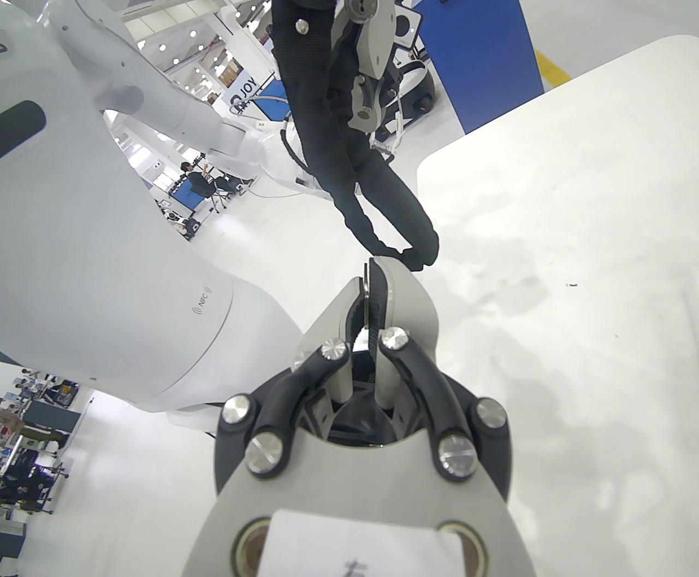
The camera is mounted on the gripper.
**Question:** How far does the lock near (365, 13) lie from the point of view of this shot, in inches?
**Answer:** 6.3 inches

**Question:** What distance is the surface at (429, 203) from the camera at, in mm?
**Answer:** 584 millimetres

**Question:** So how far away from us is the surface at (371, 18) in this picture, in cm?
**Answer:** 16.6 centimetres

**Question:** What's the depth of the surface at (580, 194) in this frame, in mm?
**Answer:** 378 millimetres

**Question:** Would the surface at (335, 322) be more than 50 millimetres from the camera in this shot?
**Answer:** yes

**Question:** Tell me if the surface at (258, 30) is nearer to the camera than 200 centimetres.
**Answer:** no

